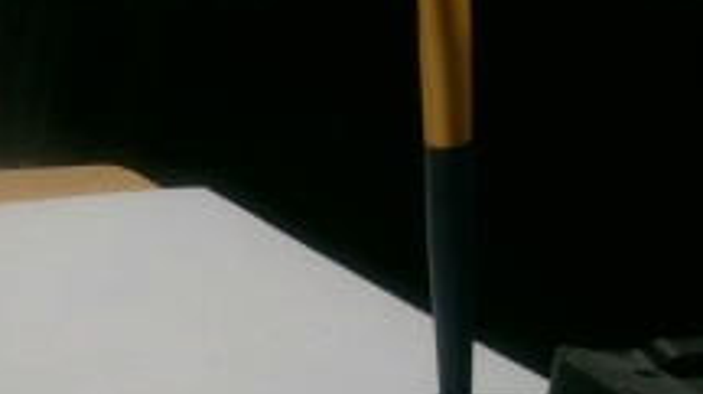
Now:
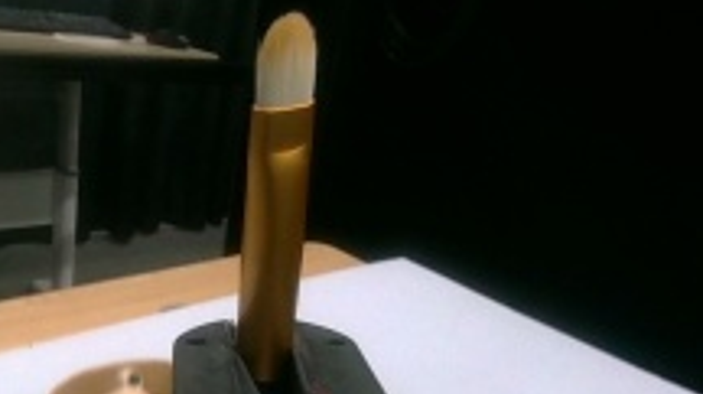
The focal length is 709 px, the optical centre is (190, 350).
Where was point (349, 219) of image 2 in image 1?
[166, 164]
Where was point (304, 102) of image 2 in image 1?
moved
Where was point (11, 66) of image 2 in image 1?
out of view
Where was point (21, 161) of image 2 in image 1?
out of view
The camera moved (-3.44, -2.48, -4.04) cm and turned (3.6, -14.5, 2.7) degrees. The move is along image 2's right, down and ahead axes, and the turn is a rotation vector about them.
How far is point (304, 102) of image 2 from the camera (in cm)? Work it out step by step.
Same point in image 1: it moved, so can't triangulate
Estimated depth ≈ 9.0 cm
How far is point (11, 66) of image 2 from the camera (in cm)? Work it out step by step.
Same point in image 1: out of view, so can't triangulate
Estimated depth ≈ 110.4 cm
